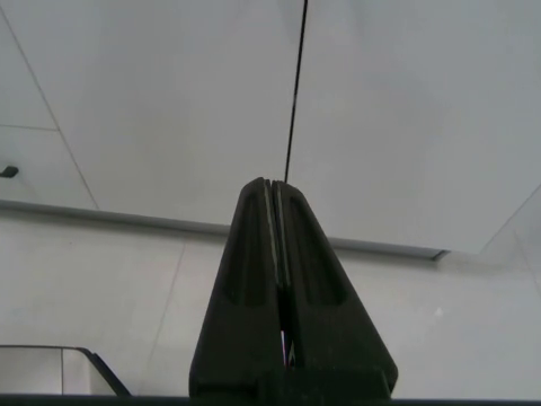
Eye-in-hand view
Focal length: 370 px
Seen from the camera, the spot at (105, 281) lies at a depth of 77.9 cm.
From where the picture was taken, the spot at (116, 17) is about 47.6 cm away.
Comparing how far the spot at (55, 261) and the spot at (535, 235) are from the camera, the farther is the spot at (535, 235).
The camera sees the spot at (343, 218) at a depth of 80.5 cm.
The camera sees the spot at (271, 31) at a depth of 48.8 cm.
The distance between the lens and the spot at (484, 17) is 46.4 cm.
